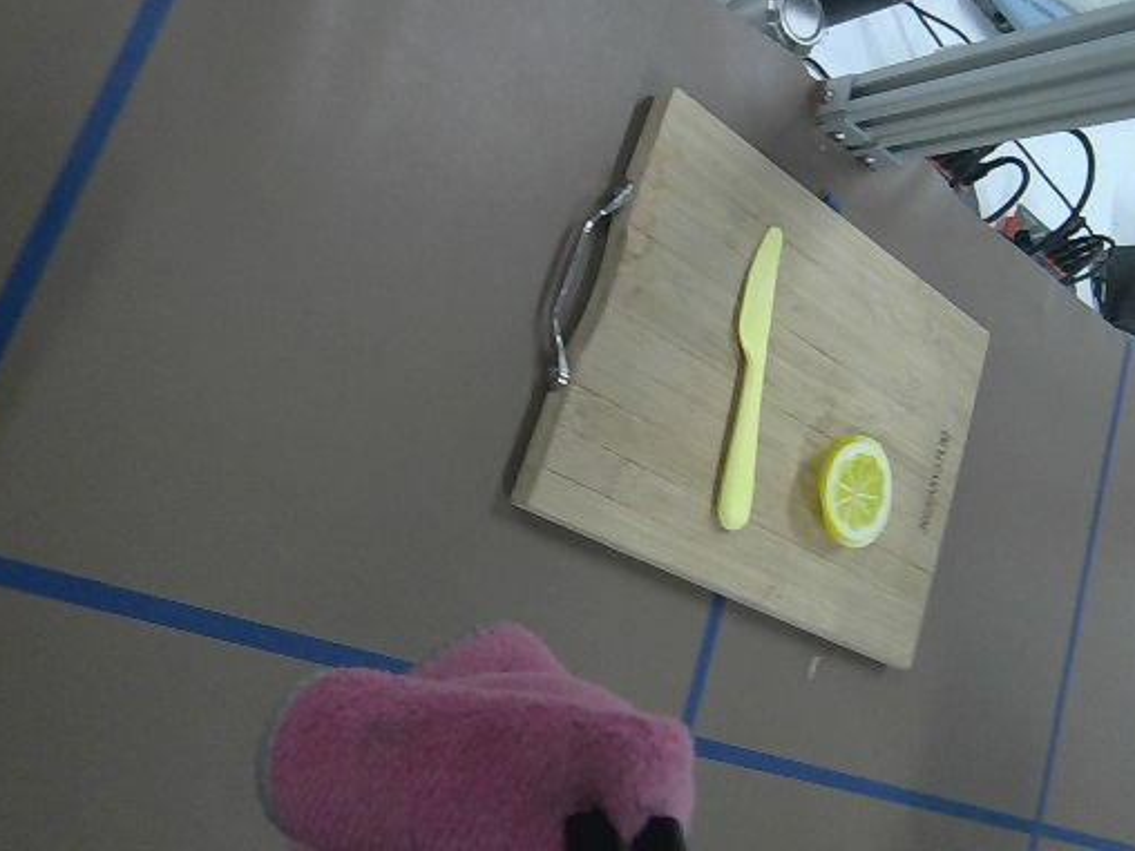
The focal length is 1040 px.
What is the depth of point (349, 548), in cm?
45.8
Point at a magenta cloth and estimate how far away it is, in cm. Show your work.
Pixel: (481, 749)
Edges: (271, 738), (689, 738)
Size in the image = 689 - 271 = 418 px
True size ≈ 6.9 cm
Distance = focal length × true size / size in the image = 1040 × 6.9 / 418 = 17.2 cm
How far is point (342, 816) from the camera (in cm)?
16.2
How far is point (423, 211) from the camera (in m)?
0.486
